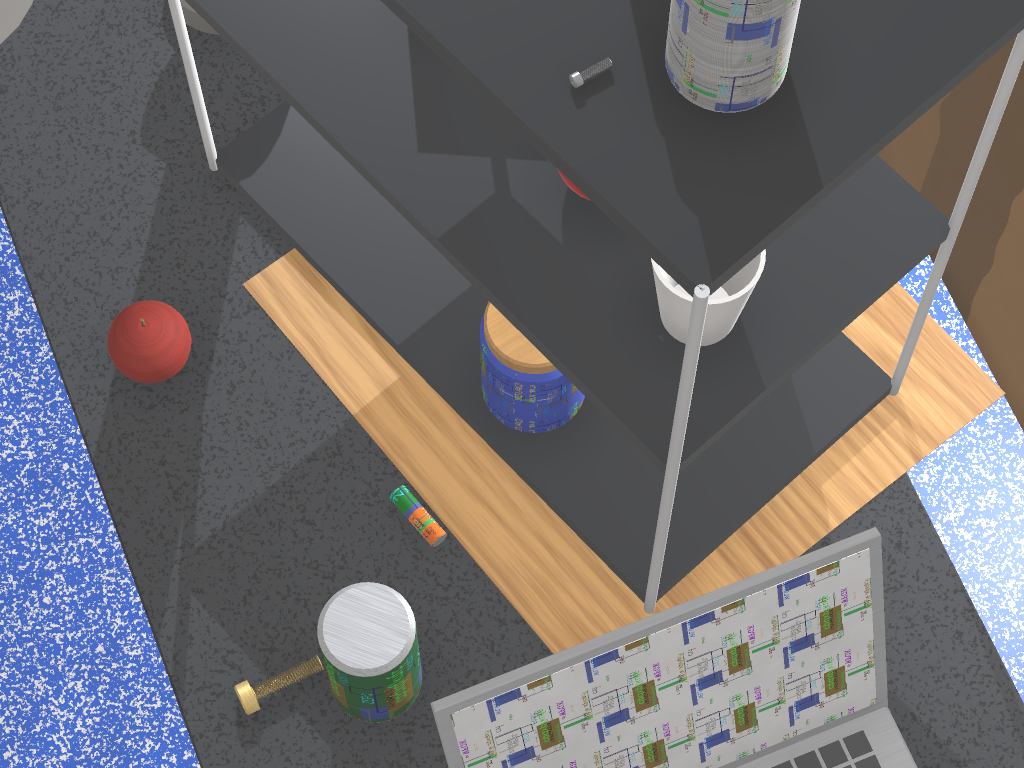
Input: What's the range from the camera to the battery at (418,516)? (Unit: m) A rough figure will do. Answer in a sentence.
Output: I'd say 1.7 m.
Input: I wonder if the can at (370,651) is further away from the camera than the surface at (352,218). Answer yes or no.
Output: no
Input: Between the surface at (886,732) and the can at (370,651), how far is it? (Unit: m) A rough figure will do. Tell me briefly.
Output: Around 0.4 m, point to point.
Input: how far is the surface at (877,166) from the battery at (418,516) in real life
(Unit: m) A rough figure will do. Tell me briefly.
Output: roughly 0.4 m
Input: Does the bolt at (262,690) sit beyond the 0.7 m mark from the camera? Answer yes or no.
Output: yes
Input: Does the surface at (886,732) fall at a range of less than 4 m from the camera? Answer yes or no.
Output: yes
